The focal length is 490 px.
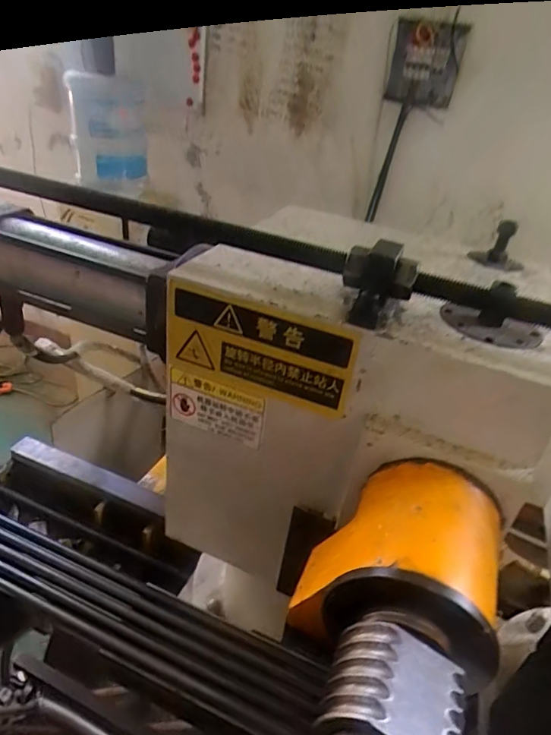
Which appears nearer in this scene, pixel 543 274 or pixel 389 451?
pixel 389 451

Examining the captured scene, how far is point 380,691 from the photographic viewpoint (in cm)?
29.8

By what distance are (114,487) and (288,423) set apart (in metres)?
0.777

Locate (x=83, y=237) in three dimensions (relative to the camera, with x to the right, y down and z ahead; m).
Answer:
(-0.246, -0.167, 0.633)

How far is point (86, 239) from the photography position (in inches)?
24.95

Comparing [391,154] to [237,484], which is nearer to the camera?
[237,484]

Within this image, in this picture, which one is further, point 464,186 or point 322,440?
point 464,186

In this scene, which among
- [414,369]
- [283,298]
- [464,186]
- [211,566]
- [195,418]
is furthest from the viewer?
[464,186]

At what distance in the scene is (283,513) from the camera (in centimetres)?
57.1

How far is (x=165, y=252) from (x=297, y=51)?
1.107 m

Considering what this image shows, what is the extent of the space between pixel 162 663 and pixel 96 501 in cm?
81.9

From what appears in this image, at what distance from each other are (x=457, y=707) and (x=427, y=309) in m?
0.324

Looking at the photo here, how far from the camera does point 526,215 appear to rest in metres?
1.410

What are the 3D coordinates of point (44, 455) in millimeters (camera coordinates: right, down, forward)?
(-552, 209, 1176)

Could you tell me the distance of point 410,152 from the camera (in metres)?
1.397

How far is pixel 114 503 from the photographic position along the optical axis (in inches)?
43.74

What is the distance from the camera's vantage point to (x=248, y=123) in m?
1.518

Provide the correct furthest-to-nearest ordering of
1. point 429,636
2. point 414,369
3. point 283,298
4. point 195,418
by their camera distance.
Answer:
point 195,418 → point 283,298 → point 414,369 → point 429,636

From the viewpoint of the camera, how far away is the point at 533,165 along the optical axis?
52.44 inches

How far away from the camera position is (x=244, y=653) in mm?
383

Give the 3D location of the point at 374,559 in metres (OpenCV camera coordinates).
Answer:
(0.072, 0.140, 0.360)

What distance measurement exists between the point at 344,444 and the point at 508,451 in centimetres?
14.9

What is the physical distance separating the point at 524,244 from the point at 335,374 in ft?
4.200
